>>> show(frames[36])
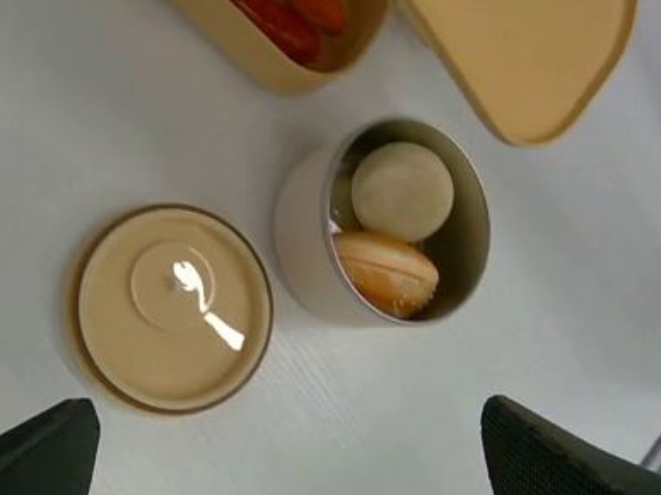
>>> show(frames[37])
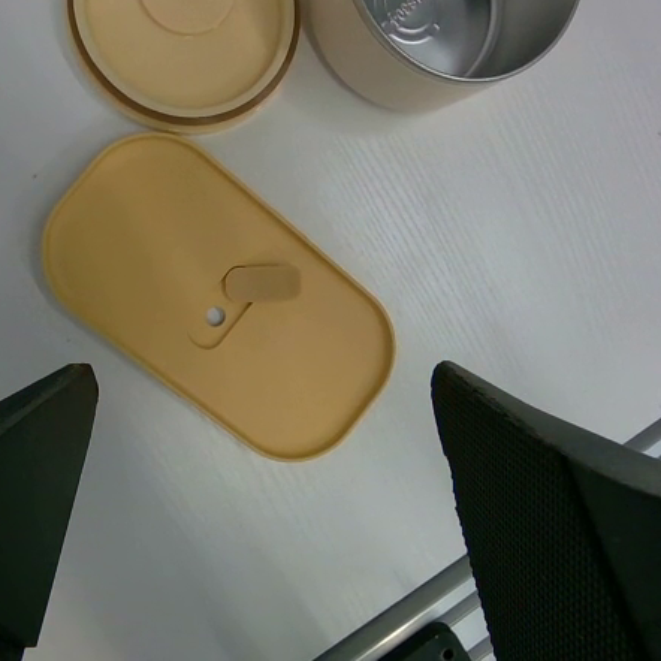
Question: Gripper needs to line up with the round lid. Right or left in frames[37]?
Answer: Left

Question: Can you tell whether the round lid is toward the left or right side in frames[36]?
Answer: Left

